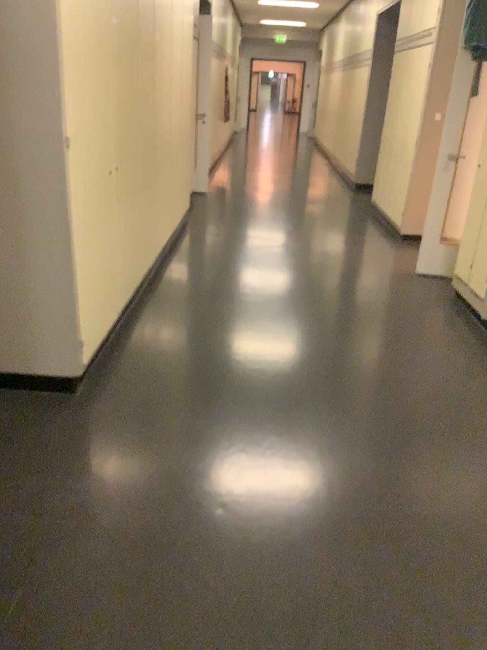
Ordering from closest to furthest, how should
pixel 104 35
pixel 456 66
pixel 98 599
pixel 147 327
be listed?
pixel 98 599
pixel 104 35
pixel 147 327
pixel 456 66

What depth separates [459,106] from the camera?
4145 mm

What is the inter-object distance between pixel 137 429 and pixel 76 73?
1.48 metres

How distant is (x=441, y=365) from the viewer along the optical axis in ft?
10.2

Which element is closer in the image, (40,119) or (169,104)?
(40,119)

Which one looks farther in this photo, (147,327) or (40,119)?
(147,327)

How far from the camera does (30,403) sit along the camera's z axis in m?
2.51

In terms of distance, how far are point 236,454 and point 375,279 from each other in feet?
8.62

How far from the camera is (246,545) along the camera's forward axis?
1791 millimetres

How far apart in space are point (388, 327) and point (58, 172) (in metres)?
2.27

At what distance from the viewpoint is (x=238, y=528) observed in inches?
73.2

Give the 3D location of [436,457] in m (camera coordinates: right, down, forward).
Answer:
(0.82, 0.59, 2.30)

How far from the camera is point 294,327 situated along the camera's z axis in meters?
3.45

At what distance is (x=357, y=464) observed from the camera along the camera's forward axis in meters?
2.22

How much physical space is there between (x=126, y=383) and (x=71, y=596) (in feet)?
4.05

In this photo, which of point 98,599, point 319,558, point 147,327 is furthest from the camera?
point 147,327

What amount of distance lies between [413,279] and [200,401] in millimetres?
2637

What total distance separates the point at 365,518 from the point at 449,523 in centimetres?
30

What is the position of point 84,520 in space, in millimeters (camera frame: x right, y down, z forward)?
(-539, 687, 1850)

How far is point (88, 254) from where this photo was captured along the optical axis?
2512 mm

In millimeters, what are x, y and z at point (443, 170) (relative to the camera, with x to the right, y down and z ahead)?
(1605, -1176, 4344)

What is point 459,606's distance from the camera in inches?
64.2

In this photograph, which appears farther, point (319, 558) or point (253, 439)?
point (253, 439)
